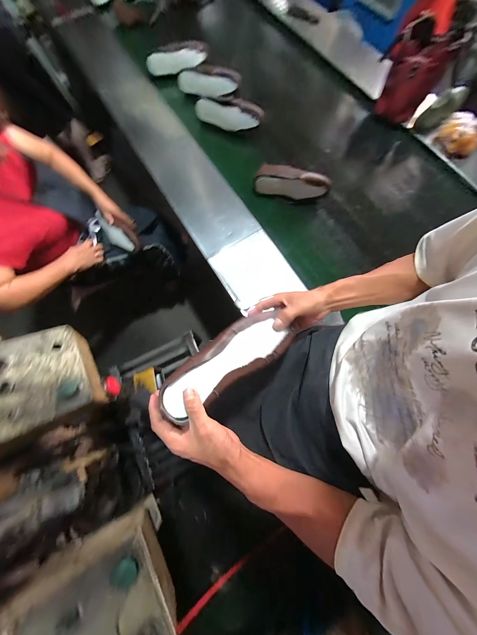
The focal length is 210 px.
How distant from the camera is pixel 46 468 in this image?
2.358 feet

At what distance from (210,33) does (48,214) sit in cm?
148.4

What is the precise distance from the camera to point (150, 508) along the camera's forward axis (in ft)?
2.068

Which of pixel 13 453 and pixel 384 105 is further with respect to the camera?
pixel 384 105

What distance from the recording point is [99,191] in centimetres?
84.3

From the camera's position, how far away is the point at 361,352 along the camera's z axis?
336 millimetres

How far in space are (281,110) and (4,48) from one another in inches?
55.13

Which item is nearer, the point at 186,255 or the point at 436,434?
the point at 436,434

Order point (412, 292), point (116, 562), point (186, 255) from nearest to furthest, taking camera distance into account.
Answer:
point (412, 292) → point (116, 562) → point (186, 255)

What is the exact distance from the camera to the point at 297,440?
0.434 meters

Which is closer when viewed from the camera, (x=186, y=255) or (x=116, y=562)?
(x=116, y=562)

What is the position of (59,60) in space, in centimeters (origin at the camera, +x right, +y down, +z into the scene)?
(-119.1, -171.8, 139.5)

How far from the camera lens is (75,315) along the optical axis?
110.8cm

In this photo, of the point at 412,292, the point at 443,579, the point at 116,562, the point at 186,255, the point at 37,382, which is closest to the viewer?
the point at 443,579

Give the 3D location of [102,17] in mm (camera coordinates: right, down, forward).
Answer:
(-644, -1422, 992)

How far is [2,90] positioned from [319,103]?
5.583 ft

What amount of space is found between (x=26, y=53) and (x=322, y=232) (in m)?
1.788

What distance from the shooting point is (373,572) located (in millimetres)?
242

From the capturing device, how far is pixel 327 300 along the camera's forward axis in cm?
40.5

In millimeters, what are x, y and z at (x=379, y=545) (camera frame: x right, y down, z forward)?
(173, 280, 257)

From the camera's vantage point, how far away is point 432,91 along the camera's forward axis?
31.73 inches

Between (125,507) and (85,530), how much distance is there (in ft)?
0.461

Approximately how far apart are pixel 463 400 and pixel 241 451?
0.270 metres
